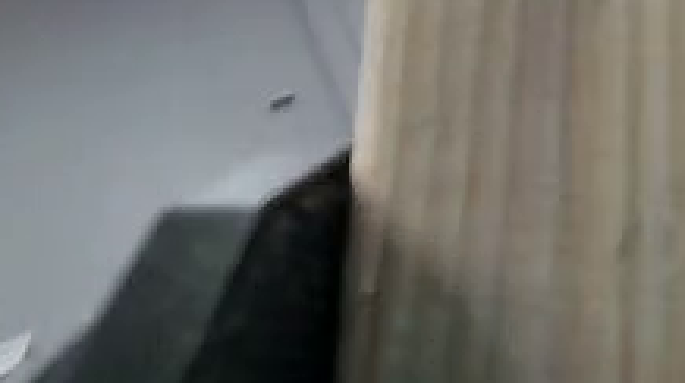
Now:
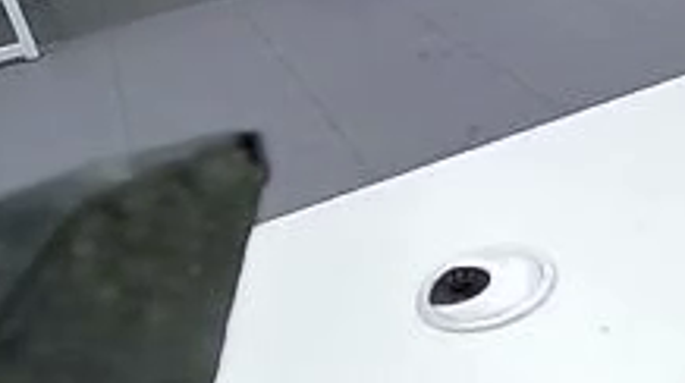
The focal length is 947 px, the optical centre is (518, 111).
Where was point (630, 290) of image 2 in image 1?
out of view
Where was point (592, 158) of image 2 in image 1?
out of view
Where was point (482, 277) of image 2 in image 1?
out of view
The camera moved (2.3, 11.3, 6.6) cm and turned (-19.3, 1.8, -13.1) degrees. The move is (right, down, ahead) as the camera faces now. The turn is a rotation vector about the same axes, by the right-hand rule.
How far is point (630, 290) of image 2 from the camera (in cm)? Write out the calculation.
In image 1: out of view, so can't triangulate
Depth by eye ≈ 37.6 cm
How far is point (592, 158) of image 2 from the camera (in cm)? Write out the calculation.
In image 1: out of view, so can't triangulate
Depth by eye ≈ 47.2 cm
